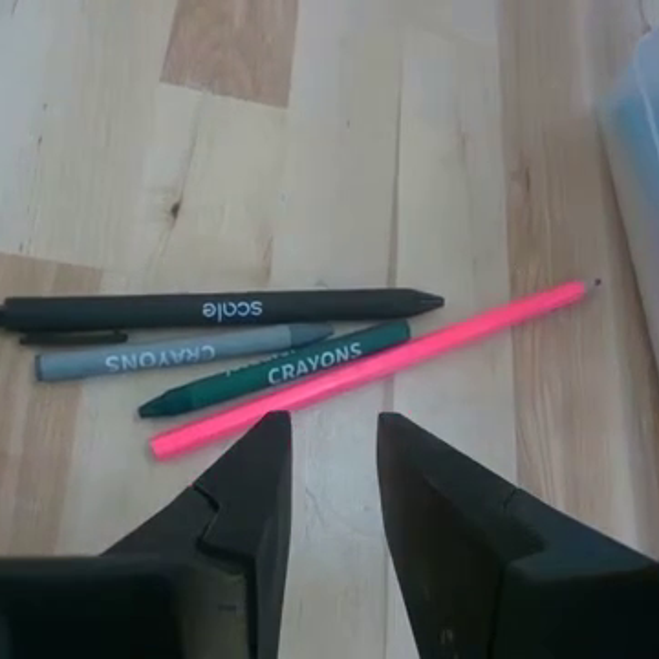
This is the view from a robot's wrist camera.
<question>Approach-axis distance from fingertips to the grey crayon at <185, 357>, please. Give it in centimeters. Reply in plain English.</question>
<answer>About 6.7 cm, forward only.</answer>
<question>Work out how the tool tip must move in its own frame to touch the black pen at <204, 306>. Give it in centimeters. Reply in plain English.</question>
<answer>Move 3.3 cm left, 0.1 cm up and 7.5 cm forward.</answer>
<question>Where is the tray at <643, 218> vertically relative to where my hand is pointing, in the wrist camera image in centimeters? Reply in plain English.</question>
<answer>About 2.0 cm up.</answer>
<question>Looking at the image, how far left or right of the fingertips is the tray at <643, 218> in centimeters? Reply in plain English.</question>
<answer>I'd say 12.2 cm right.</answer>
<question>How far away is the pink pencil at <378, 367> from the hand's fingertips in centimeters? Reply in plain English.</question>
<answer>Close to 8.4 cm.</answer>
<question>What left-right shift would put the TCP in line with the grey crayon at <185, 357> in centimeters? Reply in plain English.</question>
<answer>Approximately 3.8 cm left.</answer>
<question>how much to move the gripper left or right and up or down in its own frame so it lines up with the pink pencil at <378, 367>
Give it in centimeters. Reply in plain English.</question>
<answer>The alignment correction needed for the pink pencil at <378, 367> in the gripper's frame is 2.1 cm right and 2.1 cm down.</answer>
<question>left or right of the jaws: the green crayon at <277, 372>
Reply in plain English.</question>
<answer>Hmm, left.</answer>
